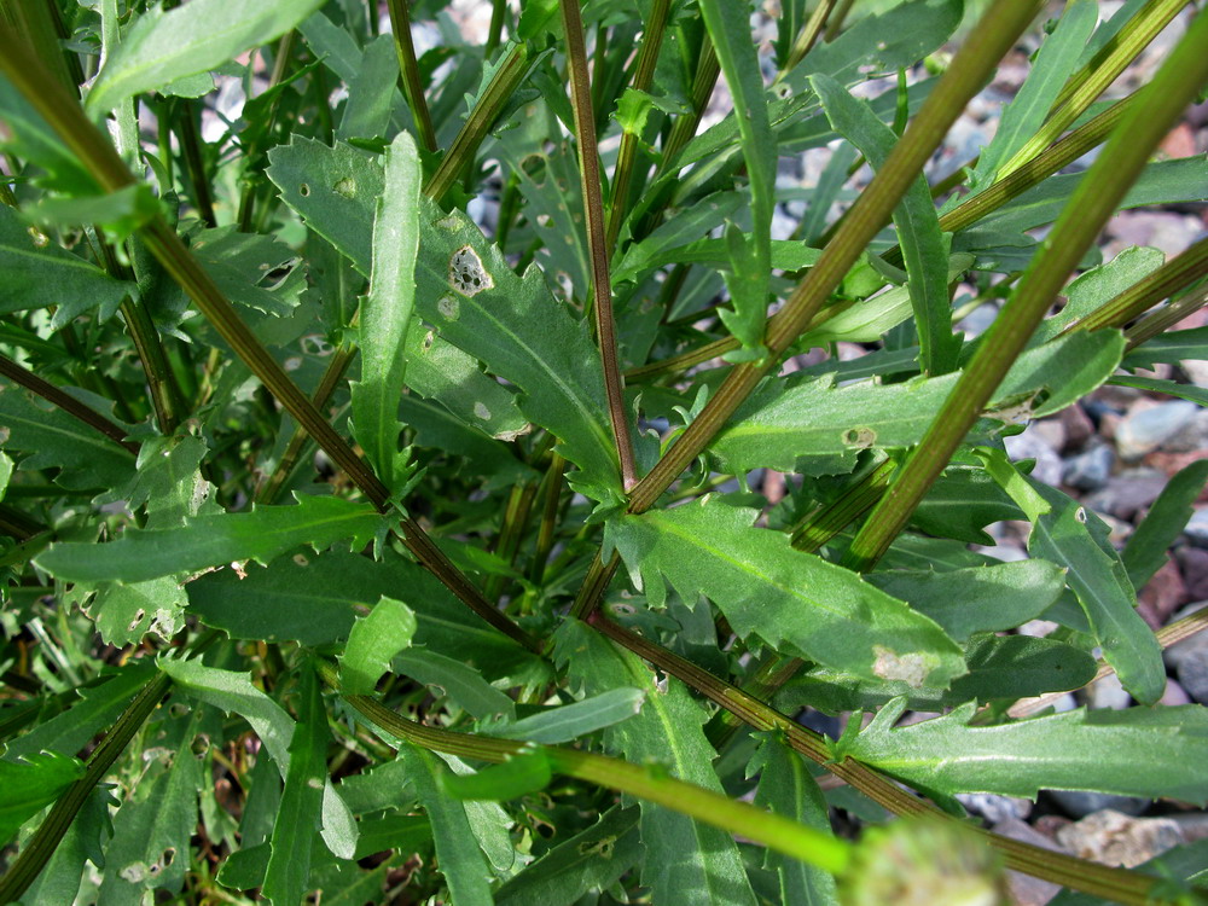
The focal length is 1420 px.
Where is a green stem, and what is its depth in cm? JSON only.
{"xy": [622, 780], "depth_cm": 18.8}
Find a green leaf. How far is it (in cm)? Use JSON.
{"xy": [898, 407], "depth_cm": 23.1}
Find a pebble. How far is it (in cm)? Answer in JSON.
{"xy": [1120, 838], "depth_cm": 39.1}
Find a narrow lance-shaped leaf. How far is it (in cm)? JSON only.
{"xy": [388, 314], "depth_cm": 23.6}
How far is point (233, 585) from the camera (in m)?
0.26
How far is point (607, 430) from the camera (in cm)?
26.4
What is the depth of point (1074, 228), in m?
0.18
